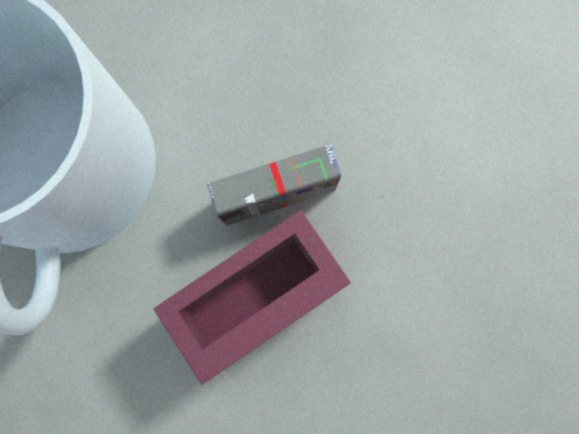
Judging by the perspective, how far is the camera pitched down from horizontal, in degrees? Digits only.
82
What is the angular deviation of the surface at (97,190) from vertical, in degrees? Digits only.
0
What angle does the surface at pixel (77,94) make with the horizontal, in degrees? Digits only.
0
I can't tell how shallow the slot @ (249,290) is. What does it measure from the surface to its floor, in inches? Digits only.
1.3
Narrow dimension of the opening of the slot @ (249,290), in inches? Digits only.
0.7
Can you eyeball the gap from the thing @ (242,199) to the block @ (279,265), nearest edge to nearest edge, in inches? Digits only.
0.4
